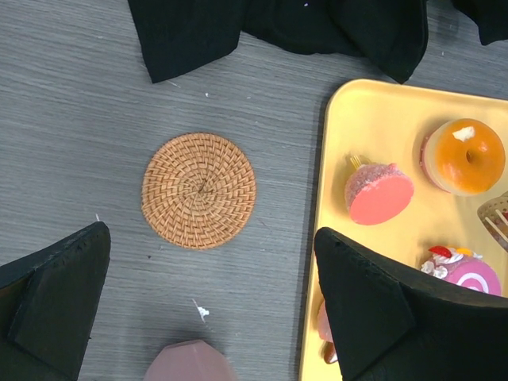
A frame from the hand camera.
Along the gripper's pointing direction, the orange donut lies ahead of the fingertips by 13.6 centimetres.
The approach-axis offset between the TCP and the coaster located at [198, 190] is 10.5 centimetres.
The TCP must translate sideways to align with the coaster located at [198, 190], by 1.2 centimetres left.
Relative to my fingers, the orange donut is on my right.
